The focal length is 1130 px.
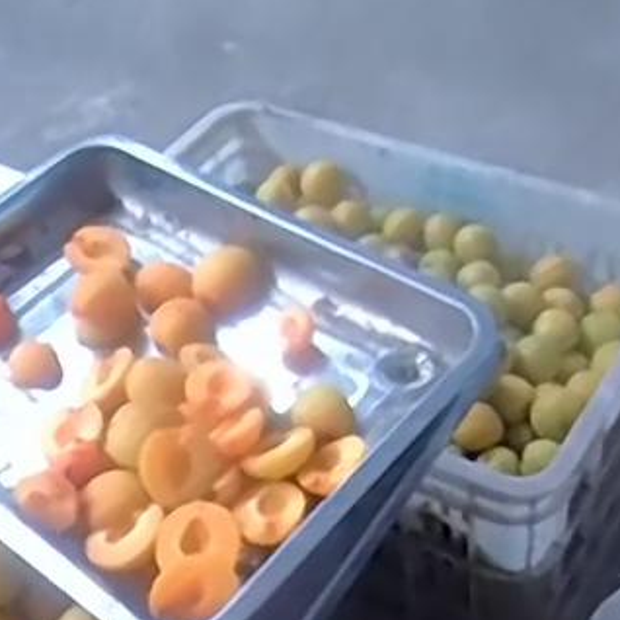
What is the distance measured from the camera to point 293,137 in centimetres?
117.5

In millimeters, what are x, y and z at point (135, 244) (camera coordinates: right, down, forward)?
(-116, -43, 760)

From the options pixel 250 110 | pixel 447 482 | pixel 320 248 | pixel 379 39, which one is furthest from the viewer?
pixel 379 39

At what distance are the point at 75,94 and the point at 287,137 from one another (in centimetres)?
71.1

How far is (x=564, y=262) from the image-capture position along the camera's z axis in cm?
107.6

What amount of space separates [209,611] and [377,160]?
673 millimetres

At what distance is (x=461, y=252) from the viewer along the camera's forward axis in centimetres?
107.2

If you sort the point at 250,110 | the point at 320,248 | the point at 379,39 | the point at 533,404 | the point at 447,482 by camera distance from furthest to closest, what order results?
1. the point at 379,39
2. the point at 250,110
3. the point at 533,404
4. the point at 447,482
5. the point at 320,248

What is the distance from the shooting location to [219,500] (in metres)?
0.575

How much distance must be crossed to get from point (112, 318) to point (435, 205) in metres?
0.506

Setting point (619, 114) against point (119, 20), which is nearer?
point (619, 114)

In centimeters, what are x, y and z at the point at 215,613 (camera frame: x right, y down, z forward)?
(-4.4, 14.2, 52.5)

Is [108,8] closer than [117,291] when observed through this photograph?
No

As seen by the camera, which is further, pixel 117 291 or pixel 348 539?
pixel 117 291

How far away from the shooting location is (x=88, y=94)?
1776mm

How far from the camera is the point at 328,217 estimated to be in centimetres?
111.7

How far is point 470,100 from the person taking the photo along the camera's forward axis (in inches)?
66.72

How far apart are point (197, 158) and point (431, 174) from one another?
0.267 metres

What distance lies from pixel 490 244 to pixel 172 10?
1.001 meters

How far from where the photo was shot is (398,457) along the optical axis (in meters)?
0.573

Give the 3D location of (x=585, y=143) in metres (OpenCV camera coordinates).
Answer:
(0.383, -0.231, 1.581)

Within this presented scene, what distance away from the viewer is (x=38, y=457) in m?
0.628

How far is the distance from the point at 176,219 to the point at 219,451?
0.217 meters
